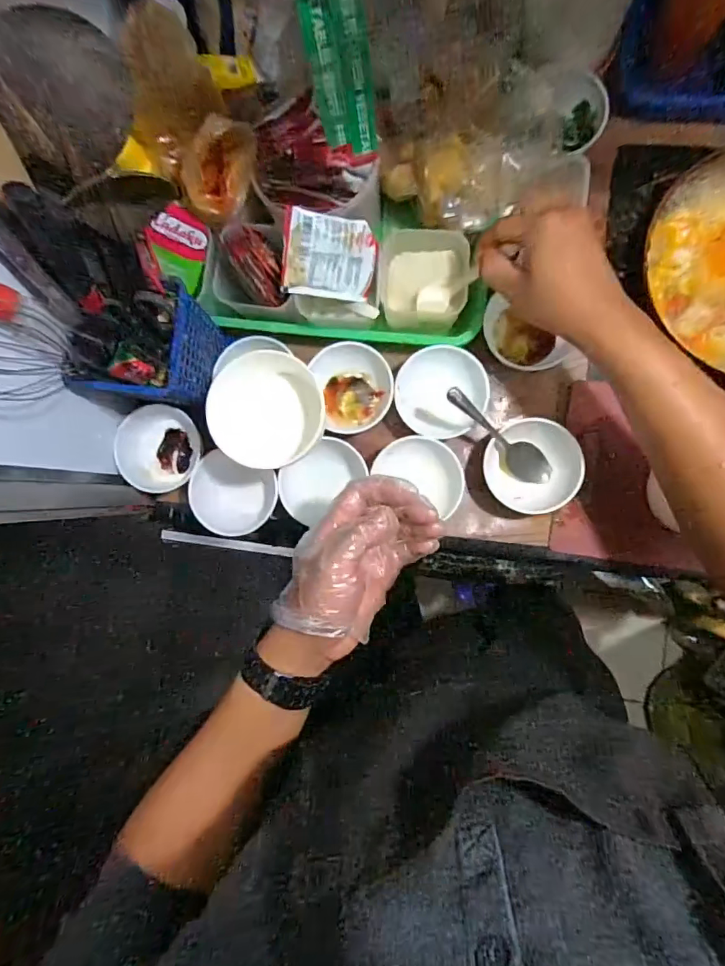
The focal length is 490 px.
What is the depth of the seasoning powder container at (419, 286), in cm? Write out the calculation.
Edges: (426, 229), (426, 331)
Physical span: about 10.4 cm
Span in pixels = 331 - 229 = 102 px
Distance = focal length * physical span / span in pixels = 490 * 10.4 / 102 = 50.0 cm
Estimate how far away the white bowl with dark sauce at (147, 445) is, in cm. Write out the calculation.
Edges: (157, 404), (157, 495)
Physical span: about 10.2 cm
Span in pixels = 495 - 404 = 91 px
Distance = focal length * physical span / span in pixels = 490 * 10.2 / 91 = 54.9 cm
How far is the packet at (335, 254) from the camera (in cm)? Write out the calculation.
Edges: (282, 254), (377, 254)
Physical span: about 9.0 cm
Span in pixels = 377 - 282 = 95 px
Distance = focal length * physical span / span in pixels = 490 * 9.0 / 95 = 46.4 cm
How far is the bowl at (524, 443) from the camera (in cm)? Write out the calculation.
Edges: (448, 401), (580, 447)
Physical span: about 13.9 cm
Span in pixels = sqrt((580 - 448)^2 + (447 - 401)^2) = 140 px
Distance = focal length * physical span / span in pixels = 490 * 13.9 / 140 = 48.6 cm
